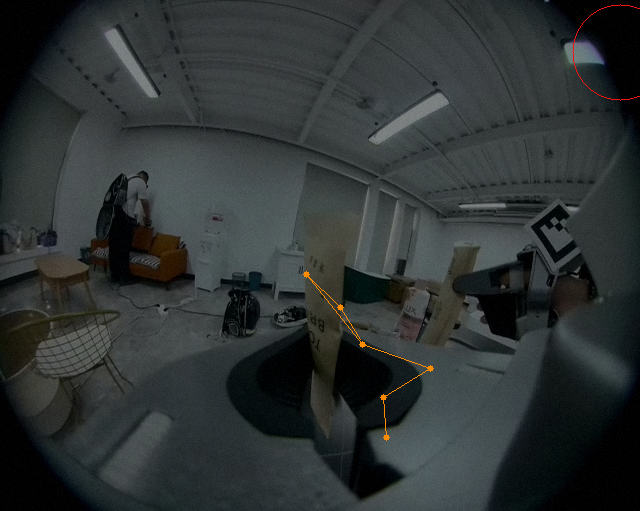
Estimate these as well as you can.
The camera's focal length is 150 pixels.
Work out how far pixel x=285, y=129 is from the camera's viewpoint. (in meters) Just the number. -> 2.21
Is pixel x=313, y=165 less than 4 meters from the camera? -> Yes
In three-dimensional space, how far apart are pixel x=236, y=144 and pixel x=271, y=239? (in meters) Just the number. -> 1.86
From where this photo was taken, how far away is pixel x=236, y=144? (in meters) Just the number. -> 2.14
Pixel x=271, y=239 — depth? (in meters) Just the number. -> 2.61
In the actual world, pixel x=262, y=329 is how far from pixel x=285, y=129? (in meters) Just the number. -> 3.14
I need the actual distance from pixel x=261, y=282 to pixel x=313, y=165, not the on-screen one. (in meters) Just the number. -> 2.48
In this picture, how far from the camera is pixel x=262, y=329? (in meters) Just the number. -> 1.46
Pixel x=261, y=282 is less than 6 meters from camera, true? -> Yes
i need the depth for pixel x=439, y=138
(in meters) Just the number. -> 1.61
